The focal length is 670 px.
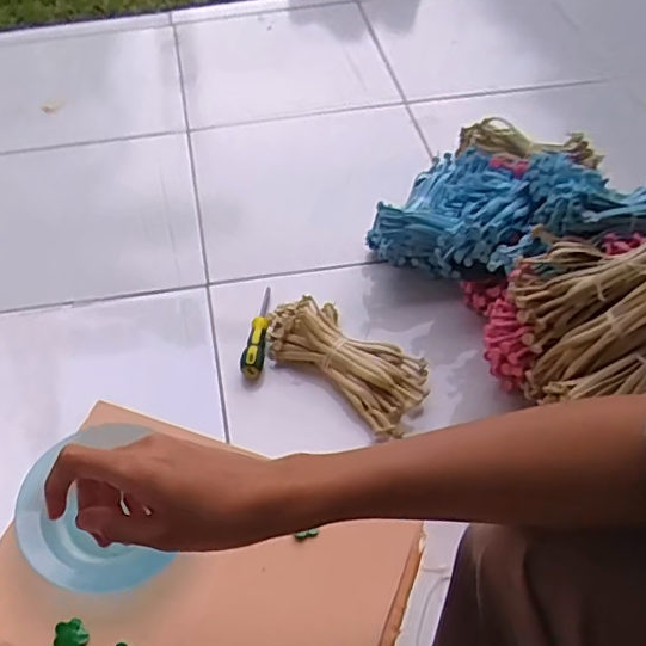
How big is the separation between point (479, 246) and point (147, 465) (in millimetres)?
613

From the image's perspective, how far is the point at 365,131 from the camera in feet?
3.873

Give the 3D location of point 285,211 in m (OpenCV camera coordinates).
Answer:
(-0.077, -0.212, 1.337)

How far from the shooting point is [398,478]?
343 millimetres

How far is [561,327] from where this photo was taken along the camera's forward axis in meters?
0.750

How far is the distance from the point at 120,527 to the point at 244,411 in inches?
19.43

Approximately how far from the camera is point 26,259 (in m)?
1.379

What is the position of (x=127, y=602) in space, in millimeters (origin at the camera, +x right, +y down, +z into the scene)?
(-131, 188, 418)

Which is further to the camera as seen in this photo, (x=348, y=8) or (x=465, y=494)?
(x=348, y=8)

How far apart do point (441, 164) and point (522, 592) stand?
0.760m

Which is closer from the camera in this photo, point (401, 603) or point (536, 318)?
point (401, 603)

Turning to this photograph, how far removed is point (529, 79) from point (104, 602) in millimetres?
1606

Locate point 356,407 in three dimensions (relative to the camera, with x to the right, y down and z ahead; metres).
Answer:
(0.038, 0.103, 0.801)

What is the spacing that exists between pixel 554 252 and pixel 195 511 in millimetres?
546

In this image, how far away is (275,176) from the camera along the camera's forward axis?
127.9 centimetres

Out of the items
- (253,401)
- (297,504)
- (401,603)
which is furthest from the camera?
(253,401)

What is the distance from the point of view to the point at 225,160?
4.091 feet

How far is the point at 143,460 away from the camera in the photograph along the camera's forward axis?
325 millimetres

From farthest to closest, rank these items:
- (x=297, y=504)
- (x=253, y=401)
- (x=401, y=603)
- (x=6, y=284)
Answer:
(x=6, y=284) → (x=253, y=401) → (x=401, y=603) → (x=297, y=504)

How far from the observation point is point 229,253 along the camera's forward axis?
1409 millimetres

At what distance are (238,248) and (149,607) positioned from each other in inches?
41.25

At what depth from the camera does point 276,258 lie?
4.674ft

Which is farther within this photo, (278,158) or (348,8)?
(348,8)
